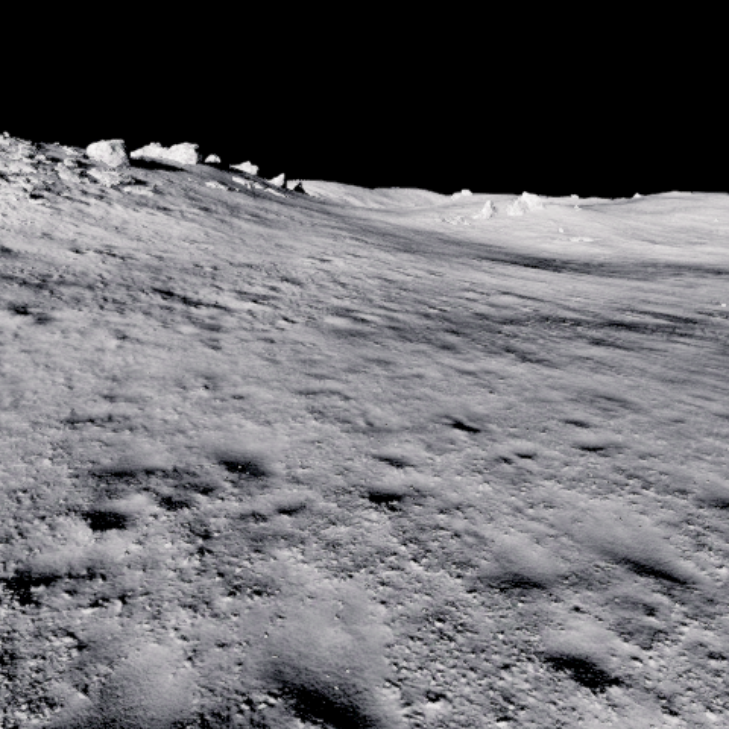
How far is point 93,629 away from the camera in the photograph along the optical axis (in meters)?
4.88

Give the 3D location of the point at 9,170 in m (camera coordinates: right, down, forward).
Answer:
(-23.26, -12.78, 35.04)

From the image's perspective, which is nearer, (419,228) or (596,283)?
(596,283)

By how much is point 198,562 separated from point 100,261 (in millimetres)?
20286

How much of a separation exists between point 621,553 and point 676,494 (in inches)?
81.1

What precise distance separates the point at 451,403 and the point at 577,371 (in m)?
4.45

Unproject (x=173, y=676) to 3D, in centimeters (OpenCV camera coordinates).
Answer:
(-166, 276, 439)

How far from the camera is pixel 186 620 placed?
497 centimetres

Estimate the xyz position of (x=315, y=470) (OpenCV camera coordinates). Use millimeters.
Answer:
(-737, 1661, 7674)

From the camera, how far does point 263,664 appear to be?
14.7ft

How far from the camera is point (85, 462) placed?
307 inches

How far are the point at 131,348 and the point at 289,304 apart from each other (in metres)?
6.26

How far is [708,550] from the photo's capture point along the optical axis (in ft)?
19.3

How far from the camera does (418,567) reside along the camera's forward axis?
5648 millimetres

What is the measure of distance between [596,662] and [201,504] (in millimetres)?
5111

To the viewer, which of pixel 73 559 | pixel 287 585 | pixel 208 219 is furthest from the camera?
pixel 208 219

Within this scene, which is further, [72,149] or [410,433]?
[72,149]

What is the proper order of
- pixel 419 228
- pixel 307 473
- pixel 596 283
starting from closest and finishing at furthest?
1. pixel 307 473
2. pixel 596 283
3. pixel 419 228

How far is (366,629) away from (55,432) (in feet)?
21.8

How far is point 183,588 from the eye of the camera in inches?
211

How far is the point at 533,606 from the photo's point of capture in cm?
507

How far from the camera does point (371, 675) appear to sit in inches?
172
